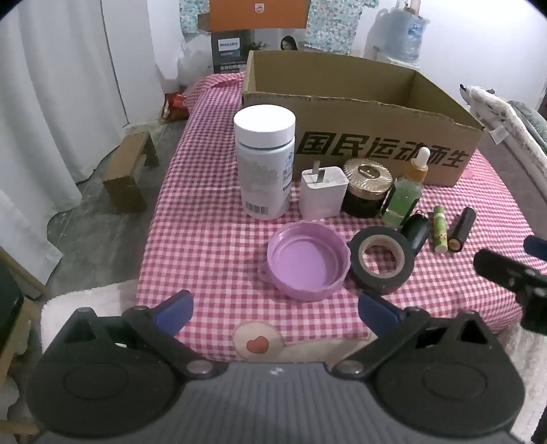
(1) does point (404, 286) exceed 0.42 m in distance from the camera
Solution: No
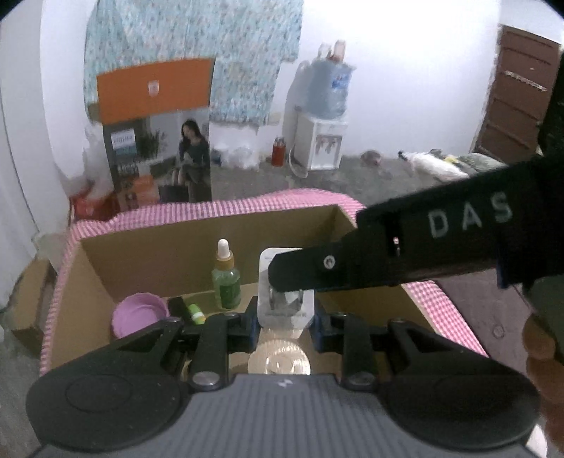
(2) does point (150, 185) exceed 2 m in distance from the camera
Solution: No
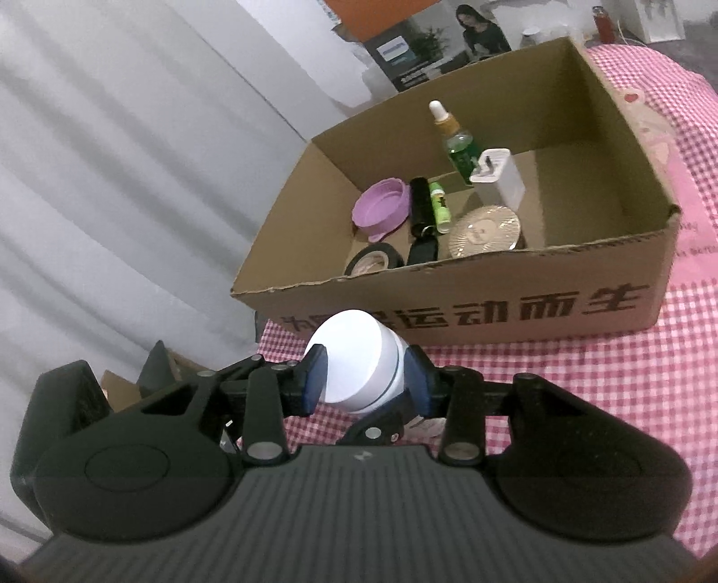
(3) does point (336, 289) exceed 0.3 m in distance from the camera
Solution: No
